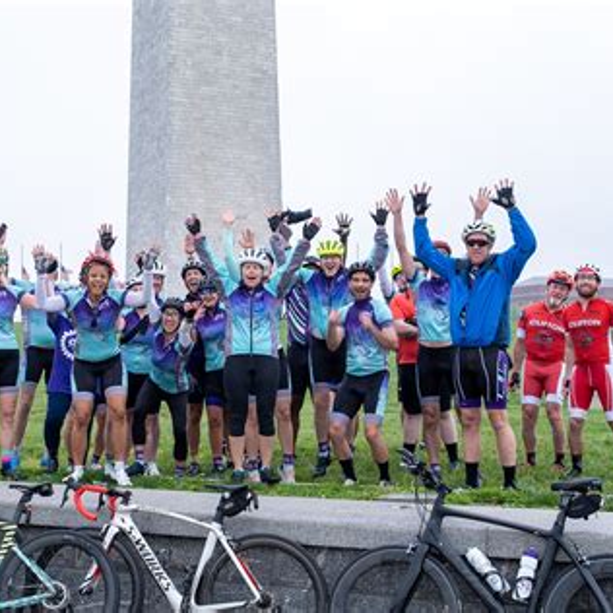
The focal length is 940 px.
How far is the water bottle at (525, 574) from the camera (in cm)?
509.4
